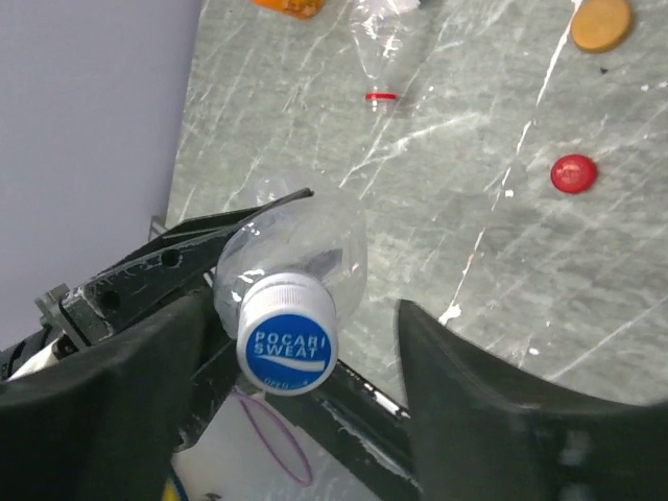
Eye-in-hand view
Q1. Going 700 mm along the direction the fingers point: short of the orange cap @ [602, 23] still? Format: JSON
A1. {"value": false}

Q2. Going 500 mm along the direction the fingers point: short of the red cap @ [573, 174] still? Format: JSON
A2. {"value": false}

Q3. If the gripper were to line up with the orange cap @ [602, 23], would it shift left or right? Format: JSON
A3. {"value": "right"}

